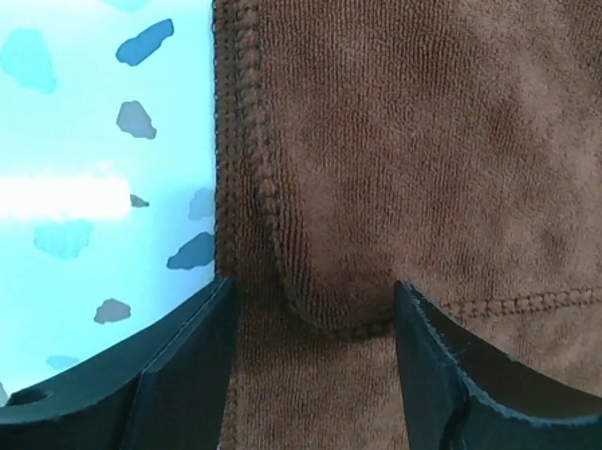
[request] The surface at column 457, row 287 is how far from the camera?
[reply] The surface at column 457, row 287 sits about 162 mm away.
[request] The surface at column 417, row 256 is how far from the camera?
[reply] The surface at column 417, row 256 sits about 157 mm away.
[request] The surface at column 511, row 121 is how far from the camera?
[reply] The surface at column 511, row 121 sits about 145 mm away.
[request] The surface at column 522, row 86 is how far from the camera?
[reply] The surface at column 522, row 86 sits about 142 mm away.
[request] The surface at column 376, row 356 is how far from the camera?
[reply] The surface at column 376, row 356 sits about 168 mm away.
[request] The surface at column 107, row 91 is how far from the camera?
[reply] The surface at column 107, row 91 sits about 135 mm away.
